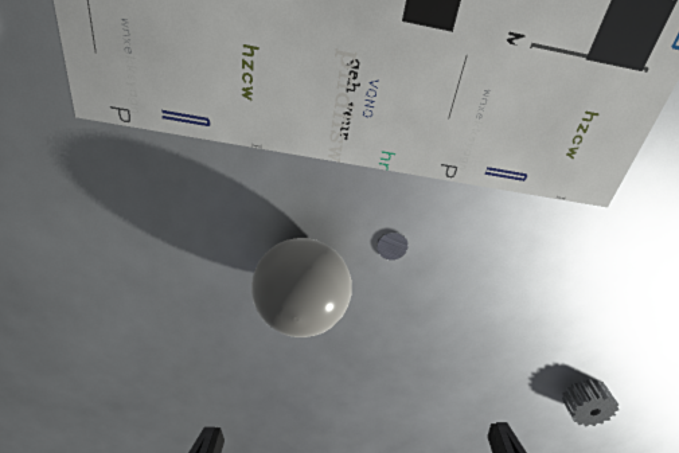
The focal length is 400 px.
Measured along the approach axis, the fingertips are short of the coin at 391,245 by 0.14 m.
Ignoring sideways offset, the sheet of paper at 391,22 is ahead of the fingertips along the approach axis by 0.14 m.
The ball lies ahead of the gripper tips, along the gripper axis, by 0.09 m.
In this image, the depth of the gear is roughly 0.30 m.
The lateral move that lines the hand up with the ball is 0.03 m left.
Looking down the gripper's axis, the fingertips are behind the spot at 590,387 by 0.13 m.
